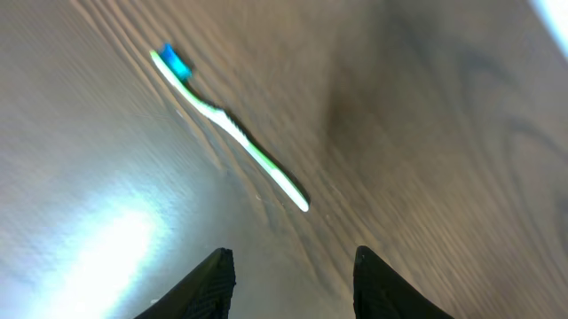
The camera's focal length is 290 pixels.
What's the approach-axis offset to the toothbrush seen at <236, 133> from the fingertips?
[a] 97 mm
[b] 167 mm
[b]
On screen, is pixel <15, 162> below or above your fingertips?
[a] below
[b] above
[b]
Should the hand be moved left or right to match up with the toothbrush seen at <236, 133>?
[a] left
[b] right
[a]
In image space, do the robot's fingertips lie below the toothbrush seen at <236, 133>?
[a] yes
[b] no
[a]
